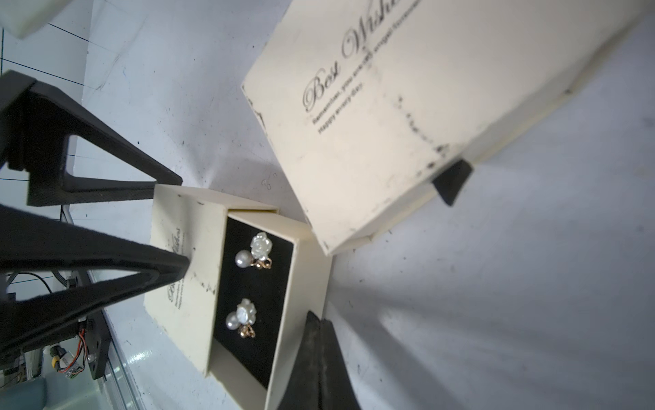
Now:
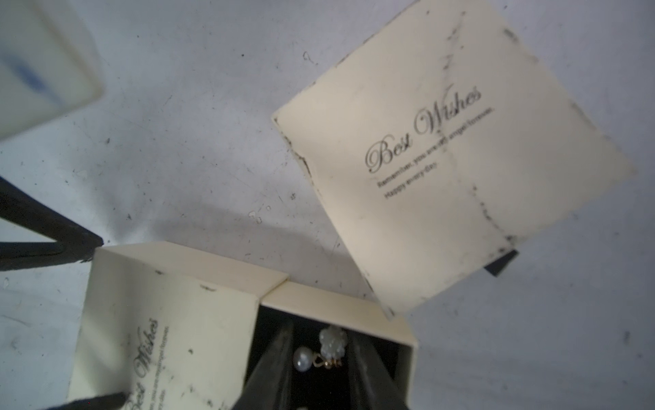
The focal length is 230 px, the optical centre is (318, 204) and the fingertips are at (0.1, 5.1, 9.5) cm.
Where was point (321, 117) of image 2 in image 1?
[271, 72]
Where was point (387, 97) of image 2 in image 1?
[319, 32]
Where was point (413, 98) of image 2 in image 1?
[340, 22]
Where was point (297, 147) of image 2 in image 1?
[256, 105]
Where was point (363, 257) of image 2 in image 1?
[304, 195]
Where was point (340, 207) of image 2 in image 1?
[286, 151]
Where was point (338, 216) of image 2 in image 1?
[285, 159]
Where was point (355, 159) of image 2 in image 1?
[295, 102]
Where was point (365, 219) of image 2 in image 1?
[305, 158]
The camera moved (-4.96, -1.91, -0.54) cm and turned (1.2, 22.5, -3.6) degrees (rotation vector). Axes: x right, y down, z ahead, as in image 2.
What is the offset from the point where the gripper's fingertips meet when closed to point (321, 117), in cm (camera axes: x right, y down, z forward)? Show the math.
Match in image 1: (271, 72)
Lens distortion: small
Corrected for the turn = (271, 72) rotated by (-1.2, -22.5, 3.6) degrees = (175, 50)
Shift in x = 175 - 321 = -146 px
Pixels from centre = 175 - 318 = -143 px
Depth = (focal length * move right - pixels from centre * move ahead) / shift = (230 * (-4.96) - (-143) * (-0.54)) / (-146) = (-1140.8 - 77.22) / (-146) = -1218.02 / (-146) = 8.3 cm
Right of the camera: about 0.1 cm
Down from the camera: about -3.0 cm
From the fingertips = (right, down, depth) - fingertips = (0.1, -3.0, 8.3) - (0.1, 5.1, 9.5) = (0.0, -8.1, -1.2) cm
Is that point where the fingertips would close? no
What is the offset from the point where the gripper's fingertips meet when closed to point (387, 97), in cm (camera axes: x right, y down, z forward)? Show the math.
Match in image 1: (319, 32)
Lens distortion: small
Corrected for the turn = (319, 32) rotated by (-1.2, -22.5, 3.6) degrees = (237, 25)
Shift in x = 237 - 387 = -150 px
Pixels from centre = 237 - 318 = -81 px
Depth = (focal length * move right - pixels from centre * move ahead) / shift = (230 * (-4.96) - (-81) * (-0.54)) / (-150) = (-1140.8 - 43.74) / (-150) = -1184.54 / (-150) = 7.9 cm
Right of the camera: about 2.4 cm
Down from the camera: about -3.4 cm
From the fingertips = (right, down, depth) - fingertips = (2.4, -3.4, 7.9) - (0.1, 5.1, 9.5) = (2.3, -8.5, -1.6) cm
Is that point where the fingertips would close? no
